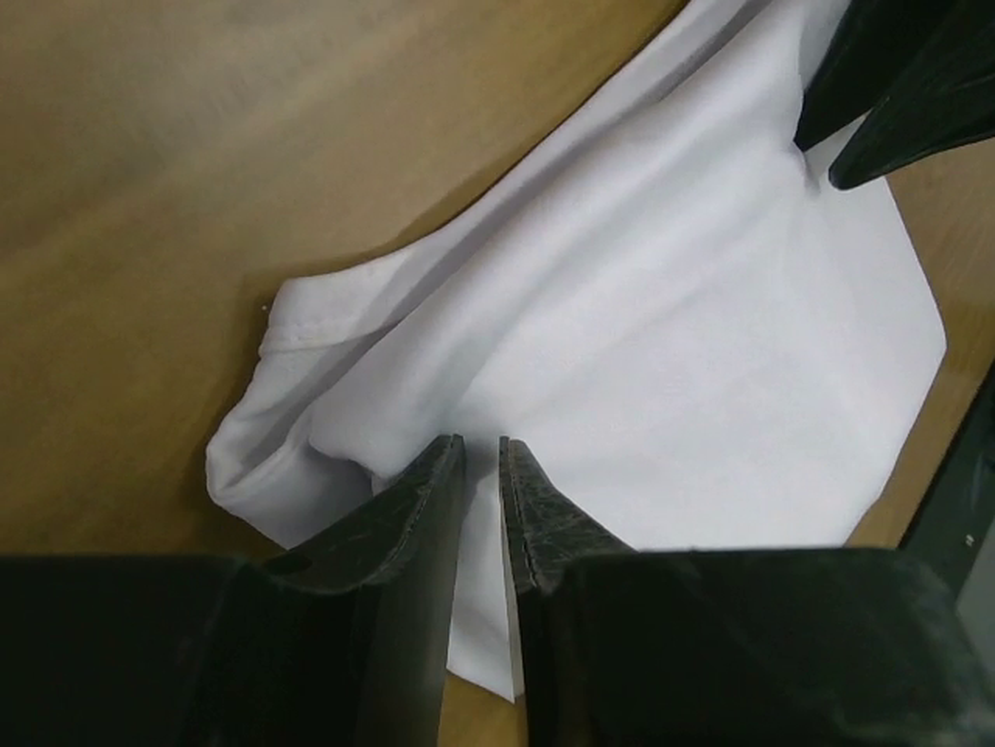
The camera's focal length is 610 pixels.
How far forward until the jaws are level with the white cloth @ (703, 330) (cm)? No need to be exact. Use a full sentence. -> The remaining forward travel before the fingers are even with the white cloth is 6cm.
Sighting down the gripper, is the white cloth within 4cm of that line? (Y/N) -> N.
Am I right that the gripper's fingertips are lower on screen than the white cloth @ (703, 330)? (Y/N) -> Y.
